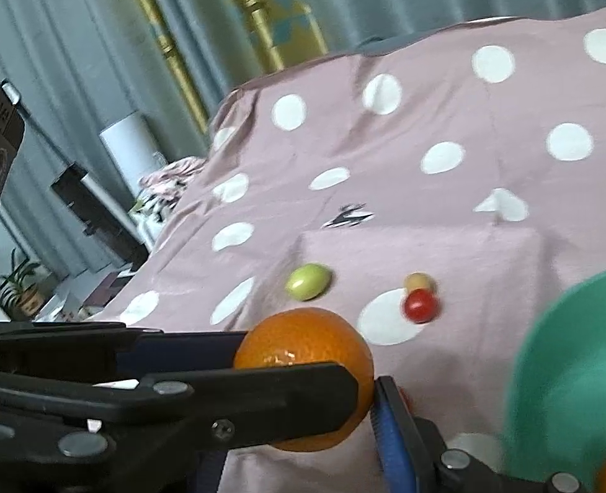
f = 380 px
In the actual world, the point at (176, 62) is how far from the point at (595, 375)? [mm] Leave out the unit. 1328
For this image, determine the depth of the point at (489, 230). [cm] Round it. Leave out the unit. 34
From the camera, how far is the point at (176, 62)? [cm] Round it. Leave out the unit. 113
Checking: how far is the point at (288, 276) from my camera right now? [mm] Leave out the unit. 433
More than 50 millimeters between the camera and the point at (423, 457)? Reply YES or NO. YES
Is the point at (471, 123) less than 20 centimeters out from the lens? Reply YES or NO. NO
